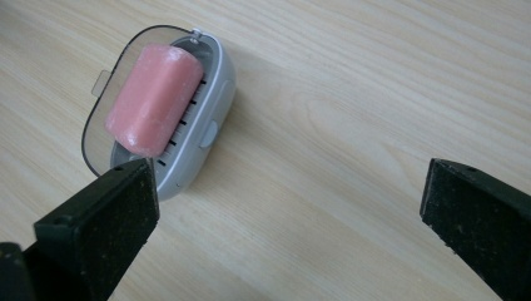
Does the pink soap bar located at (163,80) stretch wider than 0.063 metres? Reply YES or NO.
NO
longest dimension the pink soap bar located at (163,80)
0.076 metres
